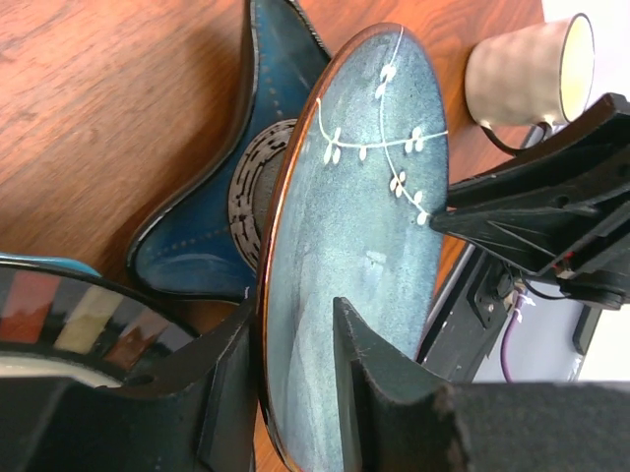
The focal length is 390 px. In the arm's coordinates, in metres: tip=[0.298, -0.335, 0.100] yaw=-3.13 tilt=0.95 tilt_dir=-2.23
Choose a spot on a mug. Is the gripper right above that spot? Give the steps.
Mug: at (528, 74)
Where the gripper would land: (290, 298)
Error right in the picture ≈ 0.265 m
Error up in the picture ≈ 0.138 m
Picture right, in the arm's axes = (cos(yaw), sin(yaw)) = (cos(-3.13), sin(-3.13)) = (-1.000, -0.012)
Picture up, in the arm's axes = (-sin(yaw), cos(yaw)) = (0.012, -1.000)
Move = error right * picture right + error up * picture up = 0.265 * (-1.000, -0.012) + 0.138 * (0.012, -1.000) = (-0.263, -0.141) m
Target = tip + move = (0.298, -0.335) + (-0.263, -0.141) = (0.035, -0.476) m
Distance to move = sqrt((-0.263)^2 + (-0.141)^2) = 0.298 m
Lined up (within 0.02 m)? 0.298 >= 0.02, so no
